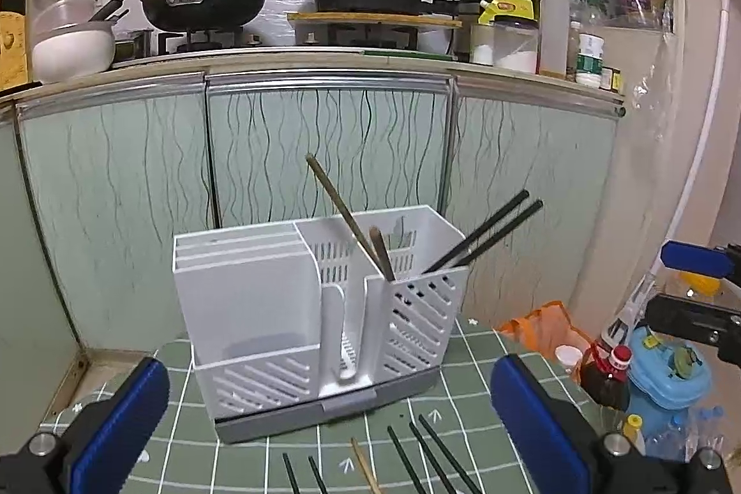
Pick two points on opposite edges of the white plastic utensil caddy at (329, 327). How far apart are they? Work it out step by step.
Real size ≈ 18.3 cm
Edges: (313, 219), (343, 415)
Apparent size = √((343 − 313)² + (415 − 219)²) = 198 px
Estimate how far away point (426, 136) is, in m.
0.703
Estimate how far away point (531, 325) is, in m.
0.787
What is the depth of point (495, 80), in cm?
64.2
